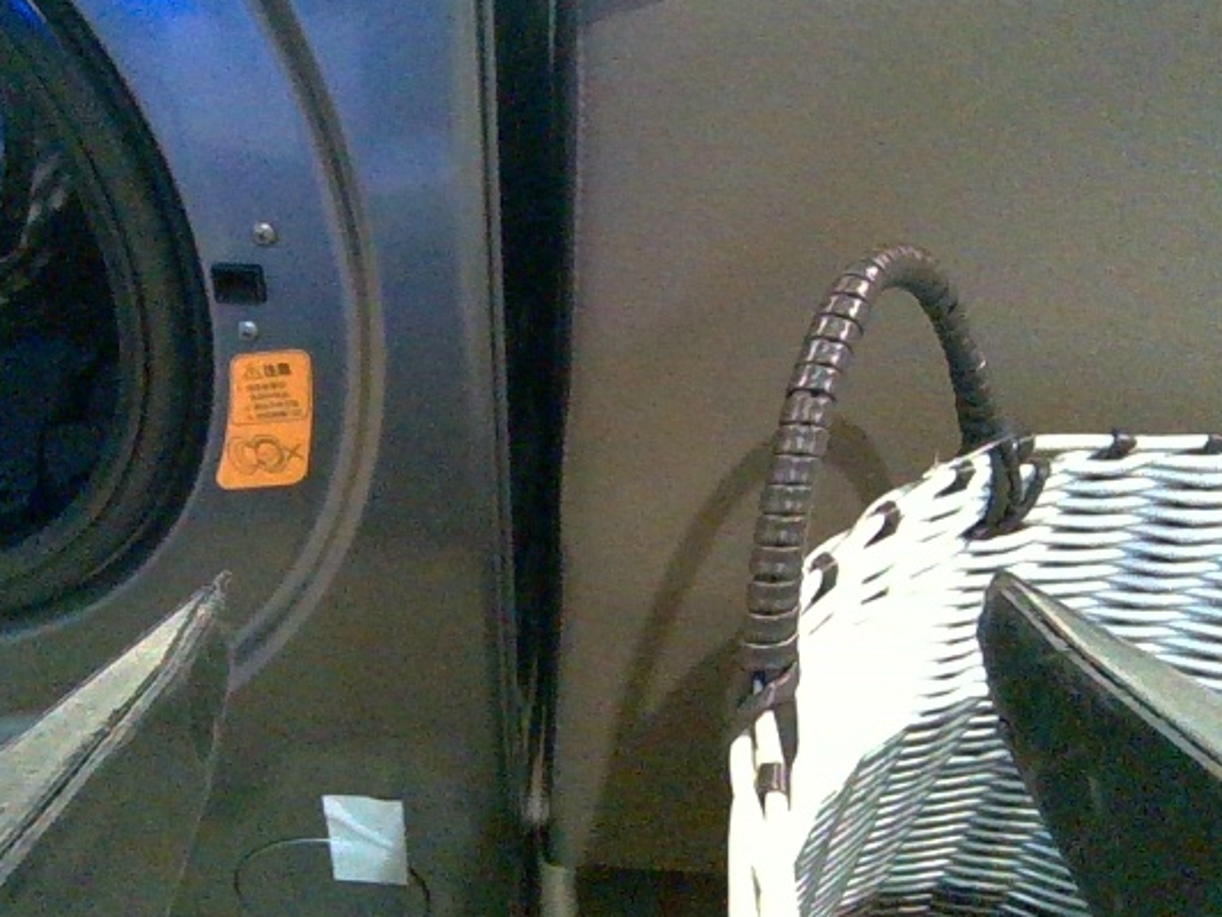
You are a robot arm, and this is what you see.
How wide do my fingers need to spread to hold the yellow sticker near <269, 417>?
approximately 1.3 inches
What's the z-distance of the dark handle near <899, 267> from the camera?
approximately 9.0 inches
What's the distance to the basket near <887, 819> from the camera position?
approximately 15.1 inches
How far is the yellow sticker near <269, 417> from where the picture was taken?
approximately 13.5 inches
